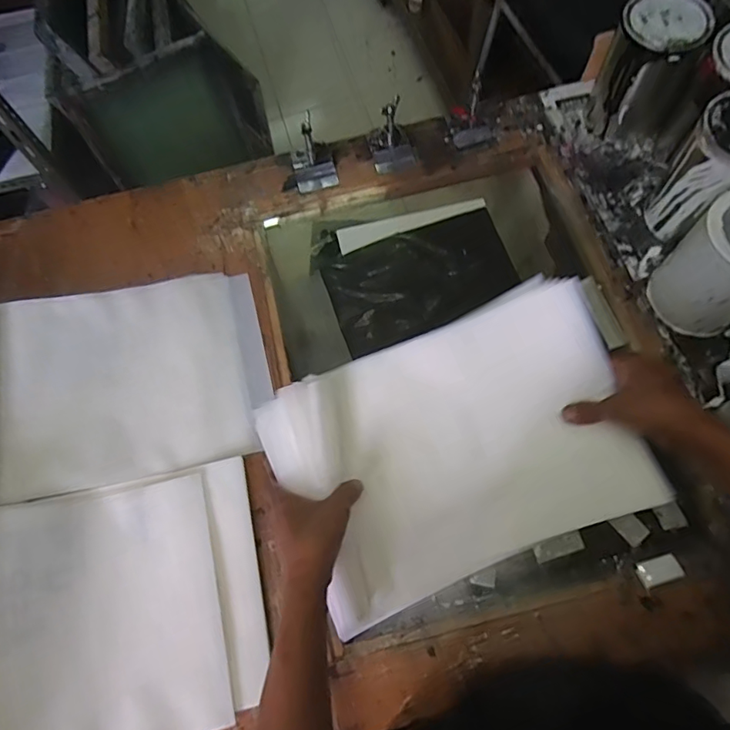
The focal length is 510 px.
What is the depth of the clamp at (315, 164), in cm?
73.3
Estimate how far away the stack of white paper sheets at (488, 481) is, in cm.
54.8
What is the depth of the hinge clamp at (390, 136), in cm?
74.1
